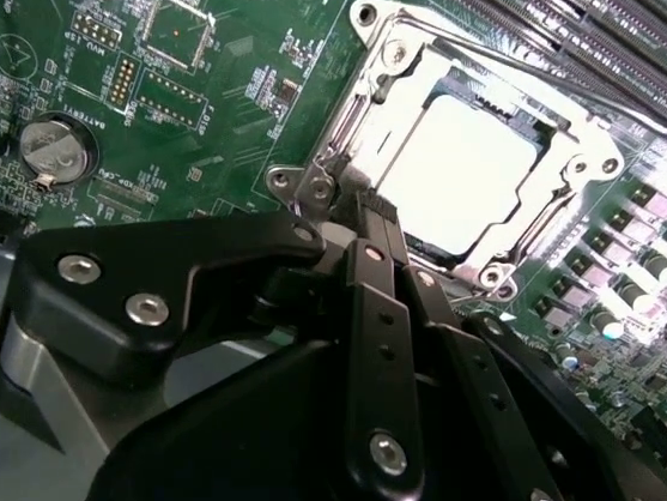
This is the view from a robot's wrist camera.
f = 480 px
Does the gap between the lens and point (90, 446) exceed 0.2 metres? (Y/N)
N
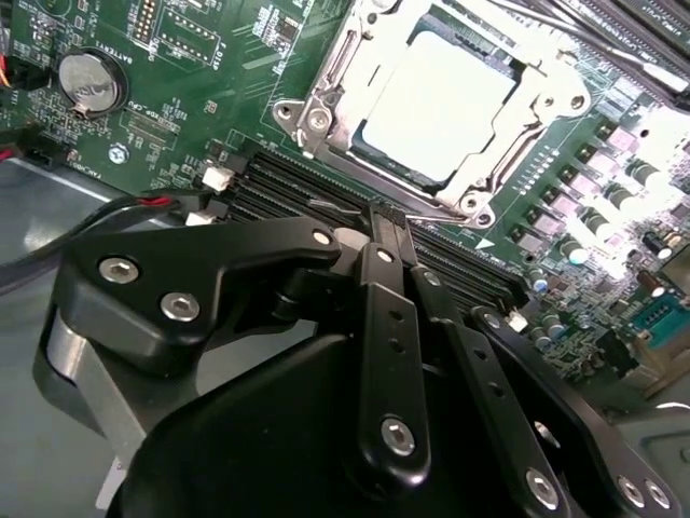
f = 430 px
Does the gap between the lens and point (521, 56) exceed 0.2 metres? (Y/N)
N
